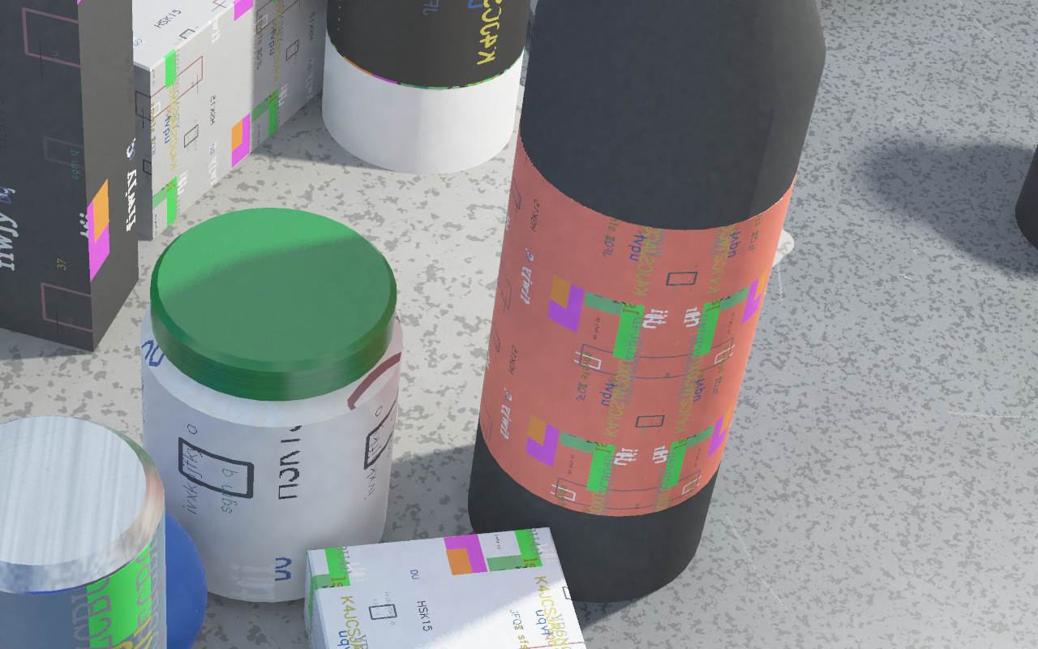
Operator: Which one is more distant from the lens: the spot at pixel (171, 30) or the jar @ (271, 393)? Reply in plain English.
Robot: The more distant is the spot at pixel (171, 30).
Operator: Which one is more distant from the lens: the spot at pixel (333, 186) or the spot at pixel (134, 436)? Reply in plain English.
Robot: The more distant is the spot at pixel (333, 186).
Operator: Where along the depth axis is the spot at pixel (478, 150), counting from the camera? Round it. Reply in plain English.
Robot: Around 76 cm.
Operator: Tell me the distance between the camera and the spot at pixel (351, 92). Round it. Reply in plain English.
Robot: Roughly 74 cm from the viewpoint.
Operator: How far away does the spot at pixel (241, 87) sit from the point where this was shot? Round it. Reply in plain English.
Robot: The camera is 72 cm from the spot at pixel (241, 87).
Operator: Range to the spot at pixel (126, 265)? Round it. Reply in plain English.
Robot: It's 67 cm away.
